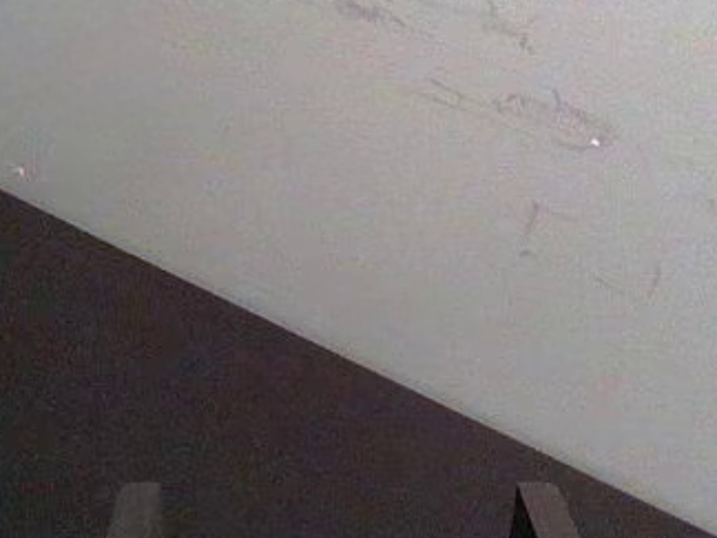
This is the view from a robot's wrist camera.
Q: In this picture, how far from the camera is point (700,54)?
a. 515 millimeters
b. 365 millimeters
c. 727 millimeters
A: b
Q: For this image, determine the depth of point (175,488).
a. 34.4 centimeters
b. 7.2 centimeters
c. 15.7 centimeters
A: a
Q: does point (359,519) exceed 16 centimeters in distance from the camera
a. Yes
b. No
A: a
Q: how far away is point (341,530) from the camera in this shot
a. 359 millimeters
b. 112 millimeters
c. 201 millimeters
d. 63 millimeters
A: a
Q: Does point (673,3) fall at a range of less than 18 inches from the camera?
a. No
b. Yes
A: b
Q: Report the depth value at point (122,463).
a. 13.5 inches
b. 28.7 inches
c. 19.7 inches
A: a
